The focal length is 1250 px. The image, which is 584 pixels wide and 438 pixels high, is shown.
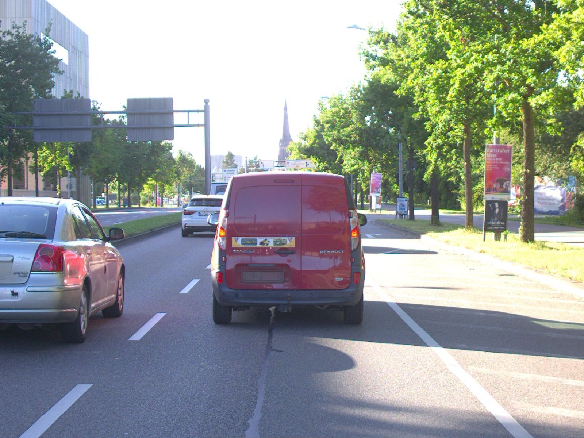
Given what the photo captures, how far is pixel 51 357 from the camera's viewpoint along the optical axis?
1154cm

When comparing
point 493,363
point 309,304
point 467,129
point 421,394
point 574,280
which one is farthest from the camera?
point 467,129

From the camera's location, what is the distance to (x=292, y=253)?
1348cm

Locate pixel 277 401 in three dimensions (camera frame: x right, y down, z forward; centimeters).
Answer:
(-10, 134, 921)

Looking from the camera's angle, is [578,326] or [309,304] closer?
[309,304]

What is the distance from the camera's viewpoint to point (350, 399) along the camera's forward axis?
9.39 metres

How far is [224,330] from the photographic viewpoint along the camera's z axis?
13968 mm

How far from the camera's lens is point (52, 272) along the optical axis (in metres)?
11.2

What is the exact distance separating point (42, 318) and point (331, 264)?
3.61 metres

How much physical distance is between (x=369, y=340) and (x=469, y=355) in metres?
1.62

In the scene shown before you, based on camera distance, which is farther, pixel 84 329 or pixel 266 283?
pixel 266 283

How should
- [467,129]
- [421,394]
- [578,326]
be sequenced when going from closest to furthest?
[421,394], [578,326], [467,129]

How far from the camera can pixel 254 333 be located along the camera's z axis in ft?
44.9

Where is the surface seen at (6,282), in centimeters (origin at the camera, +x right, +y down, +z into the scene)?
(-253, 56, 1107)

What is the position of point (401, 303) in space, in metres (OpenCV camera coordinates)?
(1.51, 1.17, 17.29)

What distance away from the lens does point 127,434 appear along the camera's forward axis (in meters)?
7.96

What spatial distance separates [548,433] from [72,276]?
198 inches

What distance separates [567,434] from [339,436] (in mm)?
1475

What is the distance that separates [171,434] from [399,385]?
272 cm

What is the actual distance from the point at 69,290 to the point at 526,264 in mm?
14571

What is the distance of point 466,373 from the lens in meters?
10.8

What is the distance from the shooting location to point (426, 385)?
1008 cm

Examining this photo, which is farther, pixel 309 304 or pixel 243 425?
pixel 309 304
